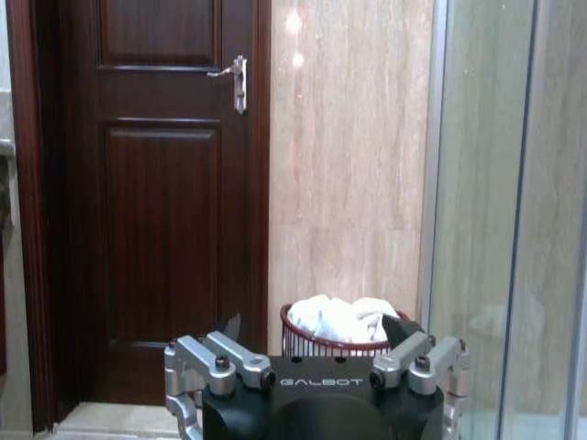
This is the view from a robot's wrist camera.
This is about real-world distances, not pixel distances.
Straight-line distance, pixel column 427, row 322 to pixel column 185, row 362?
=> Close to 95.8 cm.
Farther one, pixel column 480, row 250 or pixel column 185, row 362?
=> I'd go with pixel column 480, row 250.
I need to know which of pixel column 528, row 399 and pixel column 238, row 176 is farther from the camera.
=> It would be pixel column 238, row 176.
